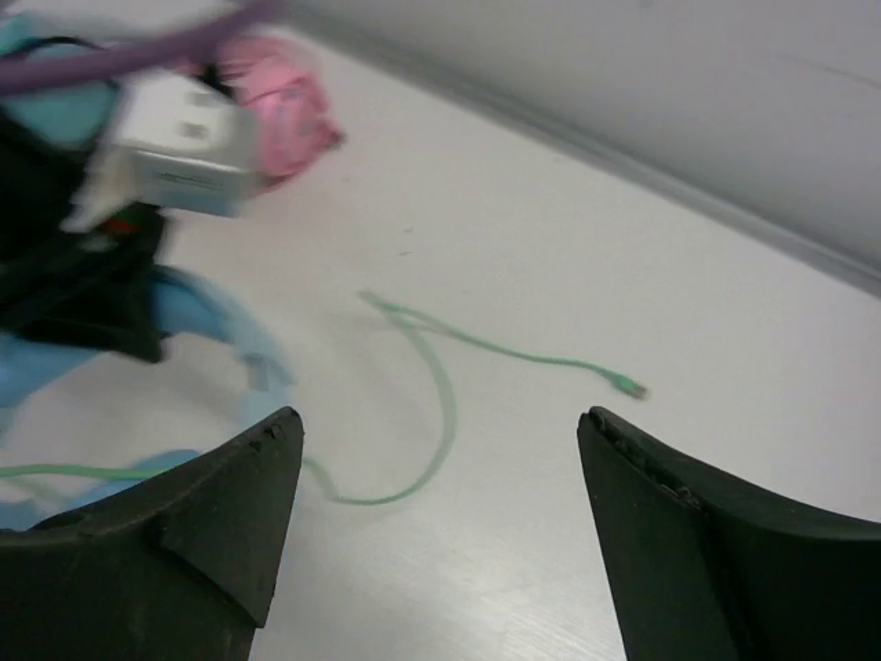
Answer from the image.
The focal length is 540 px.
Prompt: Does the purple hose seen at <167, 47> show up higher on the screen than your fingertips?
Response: yes

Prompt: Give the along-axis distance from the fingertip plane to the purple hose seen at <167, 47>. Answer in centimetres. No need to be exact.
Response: approx. 12 cm

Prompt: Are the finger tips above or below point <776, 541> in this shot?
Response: above

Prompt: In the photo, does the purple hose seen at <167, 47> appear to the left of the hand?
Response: yes

